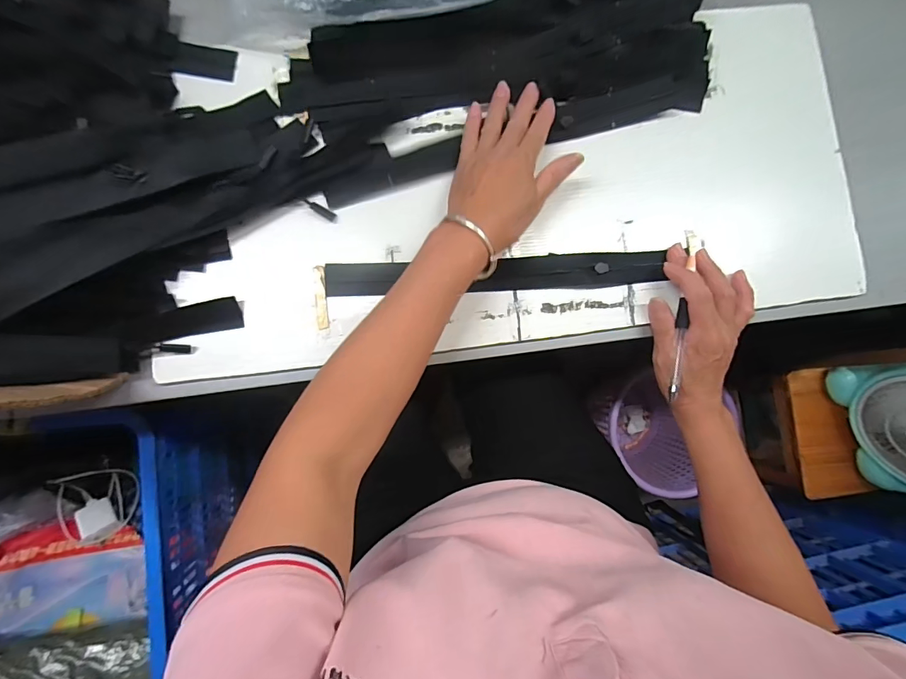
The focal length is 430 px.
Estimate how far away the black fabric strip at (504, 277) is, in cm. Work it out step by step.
Edges: (323, 281), (663, 268)
Real size ≈ 32.5 cm
Size in the image = sqrt((663 - 323)^2 + (281 - 268)^2) = 340 px
Depth = focal length * real size / size in the image = 430 * 32.5 / 340 = 41.1 cm
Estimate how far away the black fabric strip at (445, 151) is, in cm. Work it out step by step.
Edges: (323, 190), (708, 85)
Real size ≈ 38.6 cm
Size in the image = sqrt((708 - 323)^2 + (190 - 85)^2) = 399 px
Depth = focal length * real size / size in the image = 430 * 38.6 / 399 = 41.6 cm
